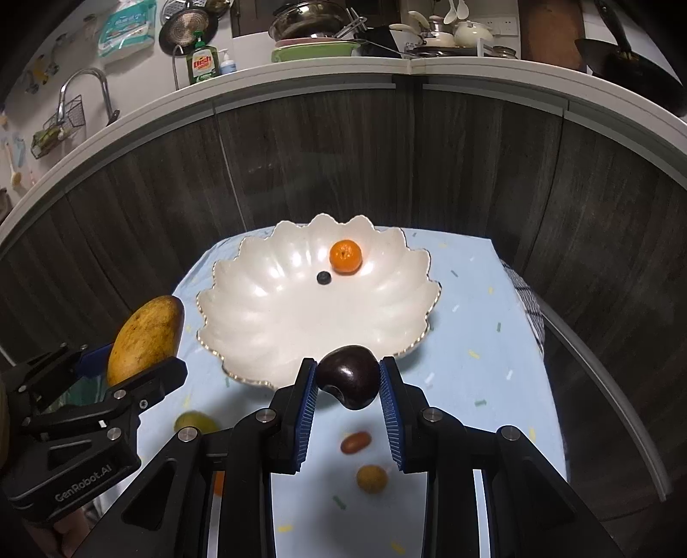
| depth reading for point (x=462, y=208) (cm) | 51 |
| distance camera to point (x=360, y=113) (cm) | 48 |
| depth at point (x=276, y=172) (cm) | 51 |
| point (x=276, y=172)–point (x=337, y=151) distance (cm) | 14 |
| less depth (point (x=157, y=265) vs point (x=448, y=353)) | point (x=448, y=353) |
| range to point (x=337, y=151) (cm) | 53 |
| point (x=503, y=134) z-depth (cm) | 33 |
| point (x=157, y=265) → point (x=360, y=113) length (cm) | 59 |
